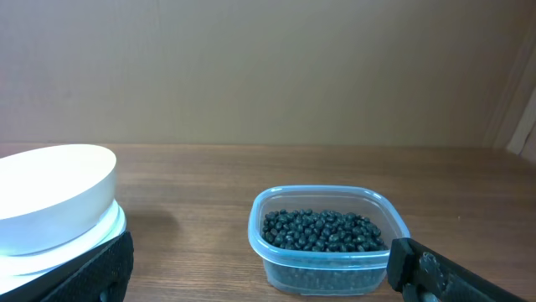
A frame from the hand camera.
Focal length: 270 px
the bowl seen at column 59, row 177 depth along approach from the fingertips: 25.8 cm
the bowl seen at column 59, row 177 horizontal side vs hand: left
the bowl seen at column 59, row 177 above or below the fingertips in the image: above
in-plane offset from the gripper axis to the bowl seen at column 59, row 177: 29.5 cm to the left, 12.2 cm down
